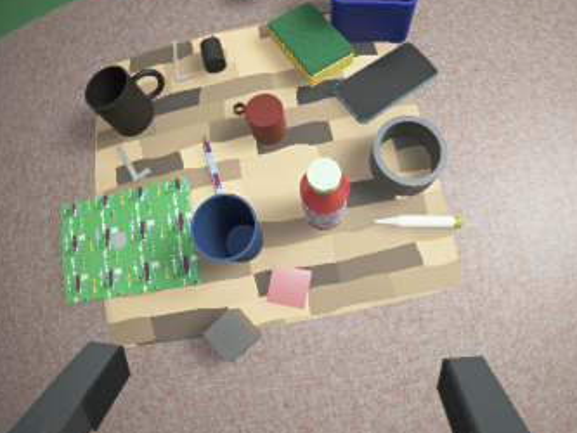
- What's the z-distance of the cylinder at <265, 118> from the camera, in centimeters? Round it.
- The camera is separated from the cylinder at <265, 118> by 48 centimeters.
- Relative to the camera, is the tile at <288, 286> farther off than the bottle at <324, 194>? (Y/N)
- Y
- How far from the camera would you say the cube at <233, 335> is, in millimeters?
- The range from the camera to the cube at <233, 335> is 439 millimeters.
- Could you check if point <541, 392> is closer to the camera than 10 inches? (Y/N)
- N
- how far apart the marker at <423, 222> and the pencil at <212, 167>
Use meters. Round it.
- The actual distance between the marker at <423, 222> and the pencil at <212, 167> is close to 0.28 meters.
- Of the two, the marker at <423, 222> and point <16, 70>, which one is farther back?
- Checking the marker at <423, 222> against point <16, 70>, the farther from the camera turns out to be point <16, 70>.
